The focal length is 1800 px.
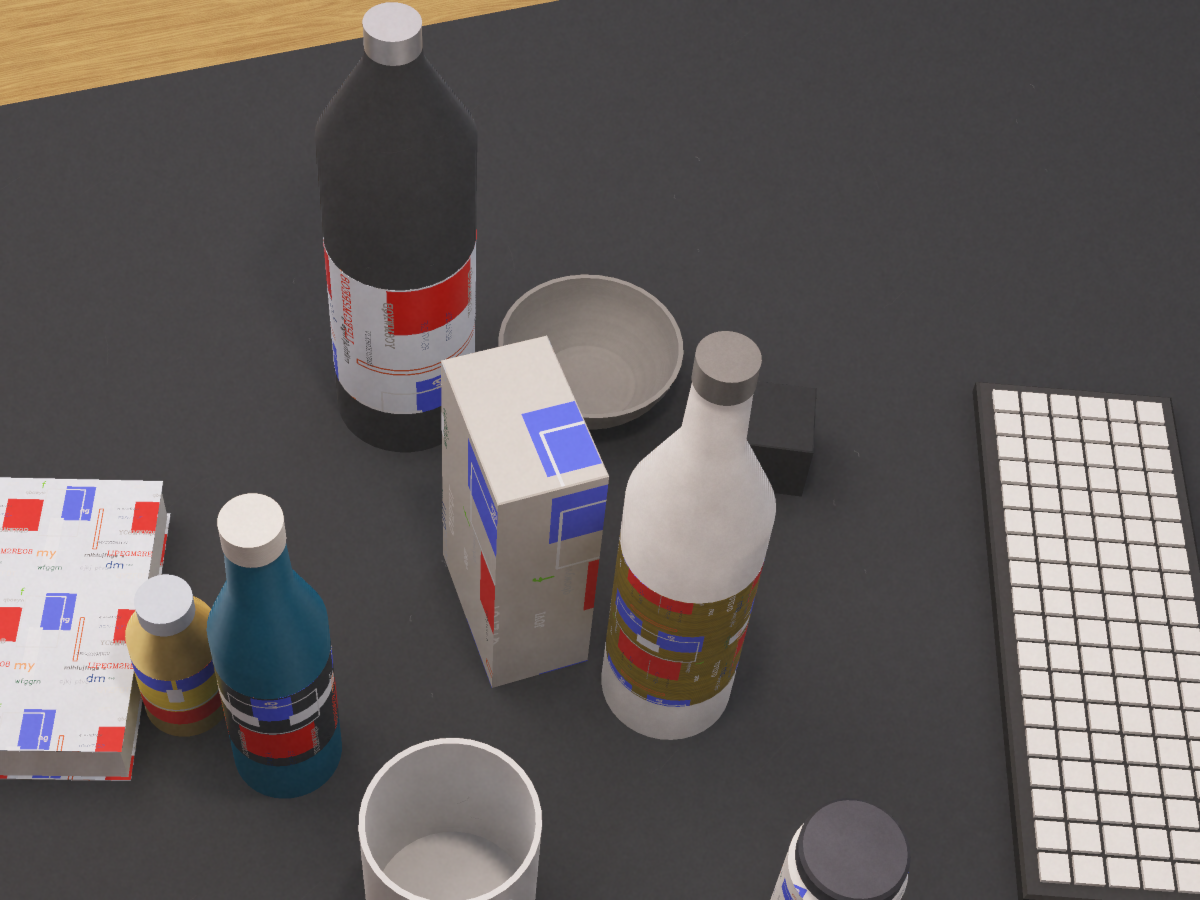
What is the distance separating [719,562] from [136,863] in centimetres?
36.0

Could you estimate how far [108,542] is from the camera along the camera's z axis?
3.429 feet

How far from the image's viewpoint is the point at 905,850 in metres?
0.88

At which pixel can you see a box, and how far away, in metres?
(520, 508), 0.903 metres

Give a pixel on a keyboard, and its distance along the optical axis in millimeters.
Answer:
[1094,640], 1071 millimeters

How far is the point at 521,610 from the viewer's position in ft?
3.23

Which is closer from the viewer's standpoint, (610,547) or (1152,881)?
(1152,881)

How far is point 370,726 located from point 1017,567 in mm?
400

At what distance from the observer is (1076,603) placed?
3.560ft

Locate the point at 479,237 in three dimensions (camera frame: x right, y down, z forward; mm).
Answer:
(-84, -147, 1252)

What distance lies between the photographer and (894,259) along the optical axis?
1265 mm

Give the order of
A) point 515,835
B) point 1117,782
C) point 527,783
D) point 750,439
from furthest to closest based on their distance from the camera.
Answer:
point 750,439
point 1117,782
point 515,835
point 527,783

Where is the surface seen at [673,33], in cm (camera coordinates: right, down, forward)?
(5.7, -32.1, 139.0)

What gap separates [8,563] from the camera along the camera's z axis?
1032mm

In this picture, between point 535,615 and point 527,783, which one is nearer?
point 527,783

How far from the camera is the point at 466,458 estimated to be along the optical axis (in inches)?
37.15

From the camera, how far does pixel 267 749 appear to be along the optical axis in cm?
94.9

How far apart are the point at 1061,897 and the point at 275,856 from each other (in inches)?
16.77

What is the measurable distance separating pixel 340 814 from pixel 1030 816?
38.2 centimetres
